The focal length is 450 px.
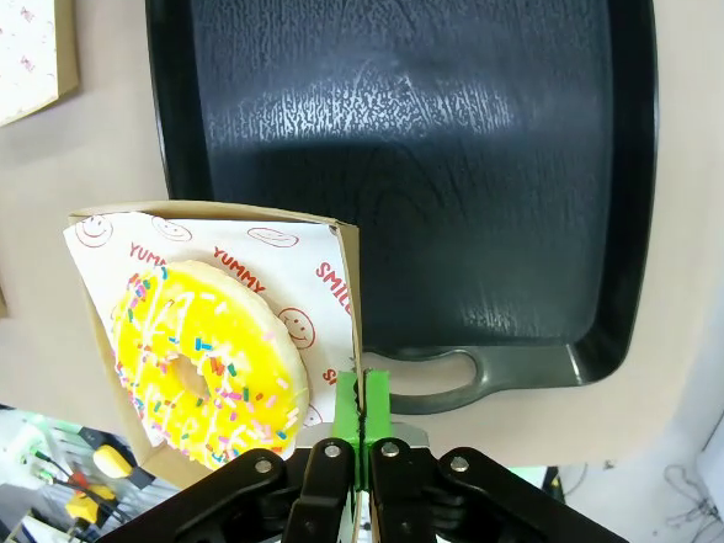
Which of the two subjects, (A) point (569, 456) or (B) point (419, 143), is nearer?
(B) point (419, 143)

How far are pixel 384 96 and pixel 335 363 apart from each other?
0.511 ft

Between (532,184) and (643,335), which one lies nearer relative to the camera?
(532,184)

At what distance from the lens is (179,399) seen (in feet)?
0.533

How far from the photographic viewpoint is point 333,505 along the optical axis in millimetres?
83

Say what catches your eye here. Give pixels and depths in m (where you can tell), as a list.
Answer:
- yellow sprinkled donut (203, 366)
- black tray (400, 156): 0.249 m
- paper-lined cardboard box (333, 254): 0.141 m

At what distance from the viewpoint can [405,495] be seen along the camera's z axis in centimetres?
8.3

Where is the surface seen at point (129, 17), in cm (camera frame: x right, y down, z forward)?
(-15.5, -17.1, 23.8)

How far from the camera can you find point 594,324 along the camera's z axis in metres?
0.270

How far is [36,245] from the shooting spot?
0.319m

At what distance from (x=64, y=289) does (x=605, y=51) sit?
44.2 centimetres

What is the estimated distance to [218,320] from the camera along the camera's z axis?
0.141m

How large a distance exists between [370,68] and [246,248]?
0.145 metres

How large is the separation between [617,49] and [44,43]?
393 millimetres

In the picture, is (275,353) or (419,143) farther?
(419,143)

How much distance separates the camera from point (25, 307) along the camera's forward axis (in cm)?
35.1

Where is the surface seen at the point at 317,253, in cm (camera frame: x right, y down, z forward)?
(-1.4, -0.6, 14.1)

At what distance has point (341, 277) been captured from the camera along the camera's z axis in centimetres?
14.4
